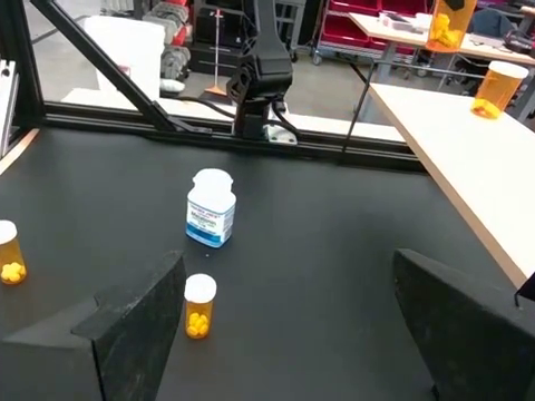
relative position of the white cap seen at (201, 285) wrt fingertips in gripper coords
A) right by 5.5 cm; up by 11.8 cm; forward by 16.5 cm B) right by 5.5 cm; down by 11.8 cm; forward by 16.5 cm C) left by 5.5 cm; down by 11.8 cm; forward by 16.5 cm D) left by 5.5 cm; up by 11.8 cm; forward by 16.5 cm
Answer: C
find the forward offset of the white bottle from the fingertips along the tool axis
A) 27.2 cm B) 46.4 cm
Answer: A
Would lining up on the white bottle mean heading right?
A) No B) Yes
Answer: A
